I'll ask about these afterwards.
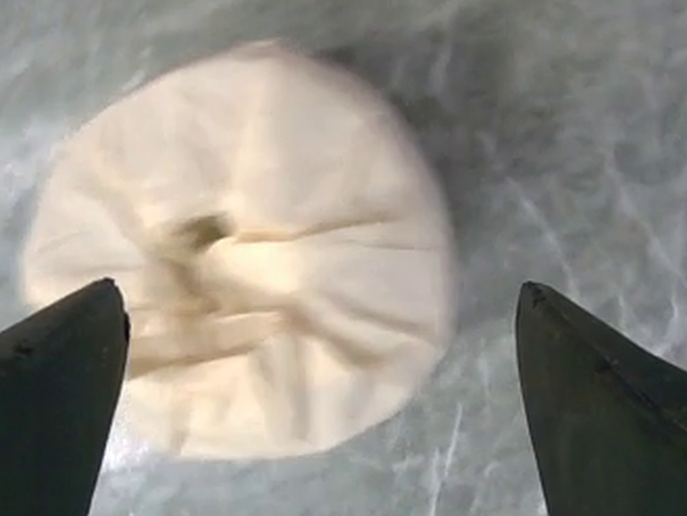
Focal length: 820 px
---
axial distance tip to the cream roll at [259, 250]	4 centimeters
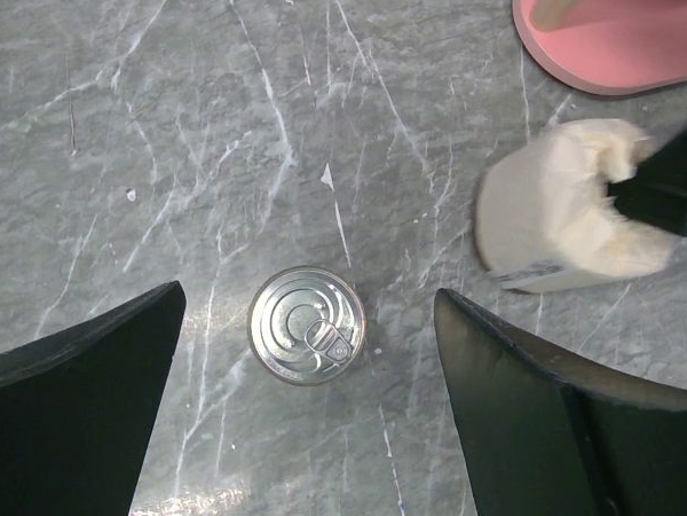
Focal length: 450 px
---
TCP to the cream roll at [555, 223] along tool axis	12 centimeters
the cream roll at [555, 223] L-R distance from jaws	right: 16 centimeters
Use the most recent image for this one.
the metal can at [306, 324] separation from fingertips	14 centimeters
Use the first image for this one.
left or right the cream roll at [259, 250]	left
